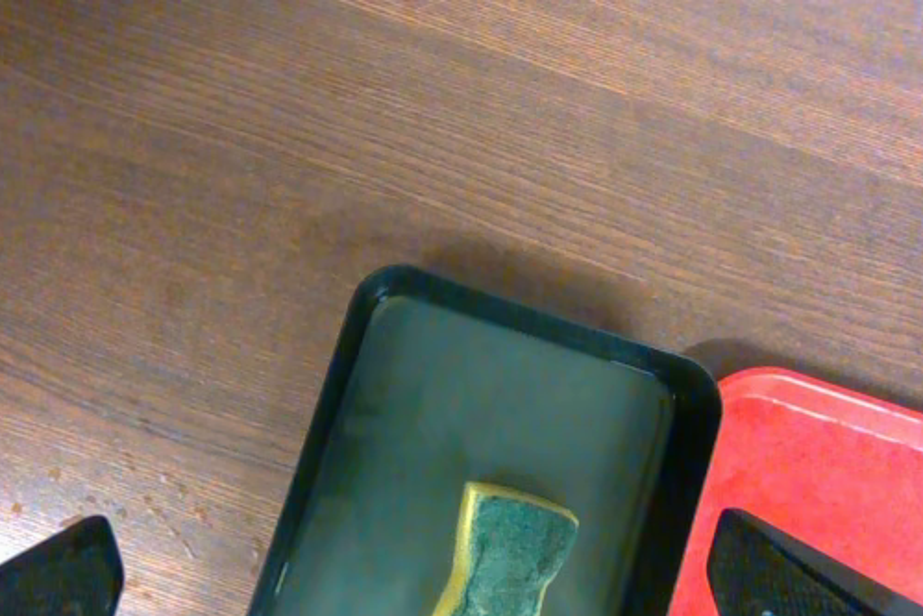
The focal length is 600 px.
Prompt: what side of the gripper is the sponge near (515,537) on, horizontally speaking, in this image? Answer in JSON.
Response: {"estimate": "right"}

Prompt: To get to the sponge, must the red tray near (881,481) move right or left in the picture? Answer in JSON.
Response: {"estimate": "left"}

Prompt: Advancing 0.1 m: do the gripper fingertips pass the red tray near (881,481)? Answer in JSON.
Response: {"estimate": false}

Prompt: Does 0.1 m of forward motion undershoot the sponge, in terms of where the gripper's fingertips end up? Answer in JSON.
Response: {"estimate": true}

